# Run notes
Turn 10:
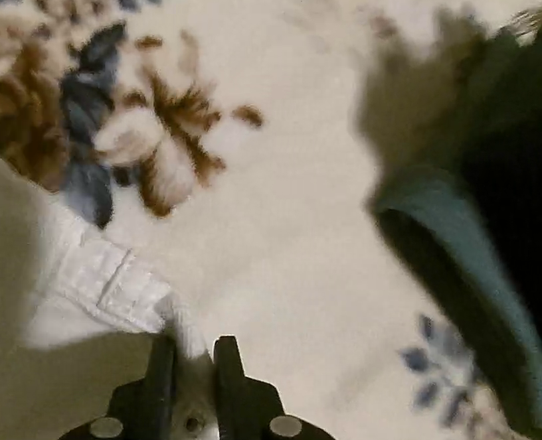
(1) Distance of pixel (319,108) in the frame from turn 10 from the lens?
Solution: The camera is 26.7 centimetres from pixel (319,108) in the frame from turn 10.
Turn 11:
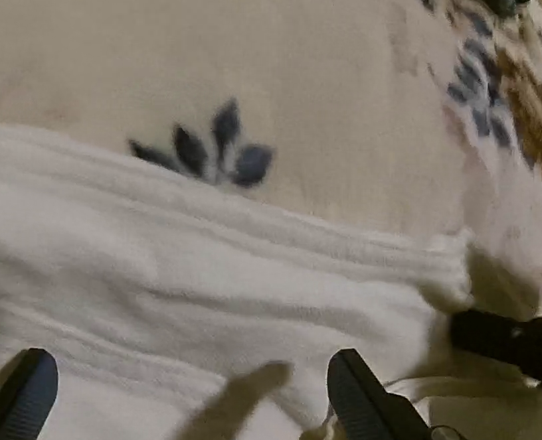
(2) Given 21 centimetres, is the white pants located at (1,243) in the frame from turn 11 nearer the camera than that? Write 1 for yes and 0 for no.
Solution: 1
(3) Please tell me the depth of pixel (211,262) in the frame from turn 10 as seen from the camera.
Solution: Estimated at 21.6 centimetres.
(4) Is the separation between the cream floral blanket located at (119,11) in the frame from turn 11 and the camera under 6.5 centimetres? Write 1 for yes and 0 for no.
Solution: 0
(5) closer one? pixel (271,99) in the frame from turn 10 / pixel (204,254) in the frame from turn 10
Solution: Should be pixel (204,254) in the frame from turn 10.
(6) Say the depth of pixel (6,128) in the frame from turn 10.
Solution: Roughly 17.9 centimetres.
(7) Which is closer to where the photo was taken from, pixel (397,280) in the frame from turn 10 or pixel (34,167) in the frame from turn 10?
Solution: Going with pixel (34,167) in the frame from turn 10.
